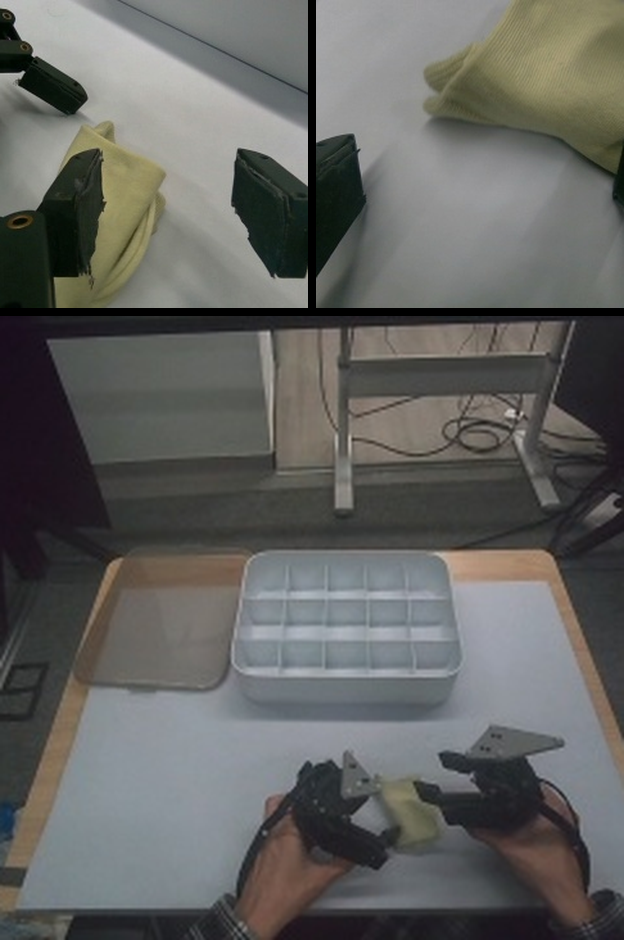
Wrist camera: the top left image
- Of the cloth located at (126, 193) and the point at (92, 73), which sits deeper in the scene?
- the point at (92, 73)
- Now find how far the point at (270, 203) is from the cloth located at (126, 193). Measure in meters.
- 0.063 meters
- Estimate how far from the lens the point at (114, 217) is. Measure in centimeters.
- 11.4 centimeters
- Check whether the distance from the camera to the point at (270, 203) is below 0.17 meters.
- yes
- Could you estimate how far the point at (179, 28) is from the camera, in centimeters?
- 23.8 centimeters
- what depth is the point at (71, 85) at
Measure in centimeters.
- 17.6 centimeters
